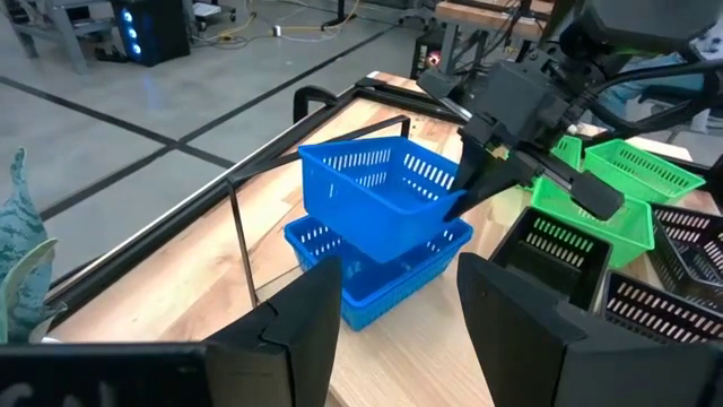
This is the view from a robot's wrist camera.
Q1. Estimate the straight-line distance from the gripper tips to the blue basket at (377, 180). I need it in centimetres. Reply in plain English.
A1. The blue basket at (377, 180) sits 28.5 cm from the gripper's fingertips.

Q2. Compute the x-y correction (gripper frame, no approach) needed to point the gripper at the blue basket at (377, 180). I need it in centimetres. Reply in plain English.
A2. The in-plane displacement from the gripper axis to the blue basket at (377, 180) amounts to 0.2 cm right and 5.1 cm down.

